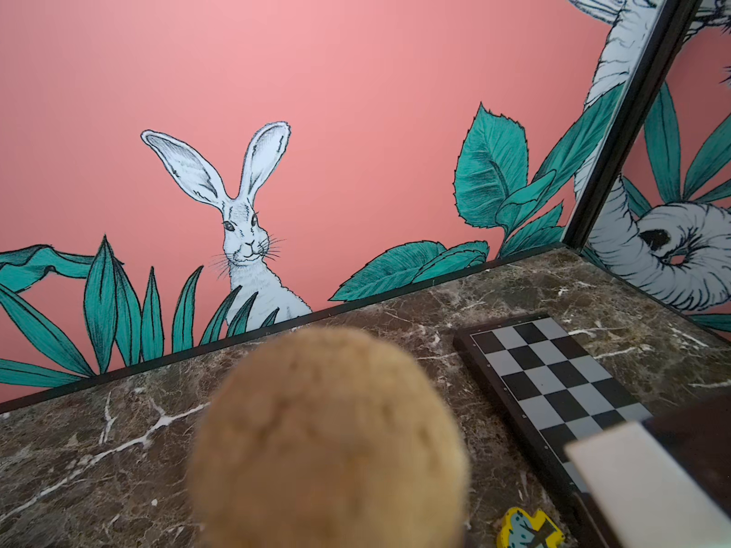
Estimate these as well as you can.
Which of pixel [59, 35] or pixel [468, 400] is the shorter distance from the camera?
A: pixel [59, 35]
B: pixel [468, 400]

A

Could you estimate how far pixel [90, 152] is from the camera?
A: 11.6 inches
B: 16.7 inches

A

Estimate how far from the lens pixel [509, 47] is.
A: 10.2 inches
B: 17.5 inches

B

